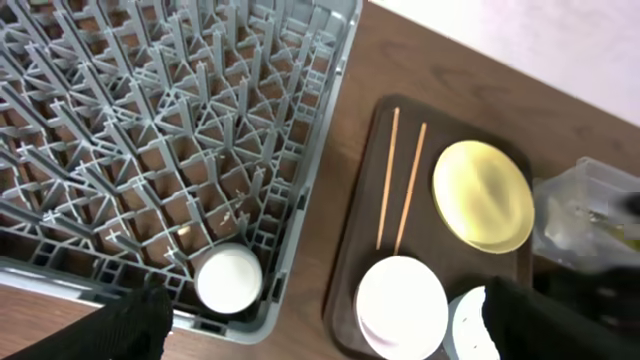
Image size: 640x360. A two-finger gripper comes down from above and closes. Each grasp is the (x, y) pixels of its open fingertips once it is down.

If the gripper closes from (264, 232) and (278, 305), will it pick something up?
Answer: No

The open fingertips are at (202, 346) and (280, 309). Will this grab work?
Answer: No

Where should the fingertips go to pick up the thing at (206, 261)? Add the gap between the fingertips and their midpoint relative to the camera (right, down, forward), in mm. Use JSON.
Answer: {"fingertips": [[187, 294], [265, 265]], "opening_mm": 80, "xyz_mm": [-95, 99, 326]}

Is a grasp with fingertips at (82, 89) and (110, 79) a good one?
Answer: Yes

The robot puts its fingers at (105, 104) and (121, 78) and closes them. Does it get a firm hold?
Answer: No

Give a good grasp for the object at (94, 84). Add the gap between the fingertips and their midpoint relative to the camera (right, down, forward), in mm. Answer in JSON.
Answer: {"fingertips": [[82, 92], [113, 82]], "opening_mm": 36, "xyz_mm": [-279, -116, 401]}

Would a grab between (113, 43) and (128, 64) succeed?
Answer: No

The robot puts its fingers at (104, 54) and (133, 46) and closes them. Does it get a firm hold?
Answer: Yes

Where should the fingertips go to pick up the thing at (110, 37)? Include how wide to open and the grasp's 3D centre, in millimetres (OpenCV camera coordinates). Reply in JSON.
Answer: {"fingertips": [[104, 56], [135, 51]], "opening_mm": 37, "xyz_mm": [-268, -168, 427]}

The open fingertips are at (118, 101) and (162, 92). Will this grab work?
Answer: Yes

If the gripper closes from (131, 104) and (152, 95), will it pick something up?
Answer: Yes

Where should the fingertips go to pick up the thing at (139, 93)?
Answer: [[124, 107], [160, 95]]

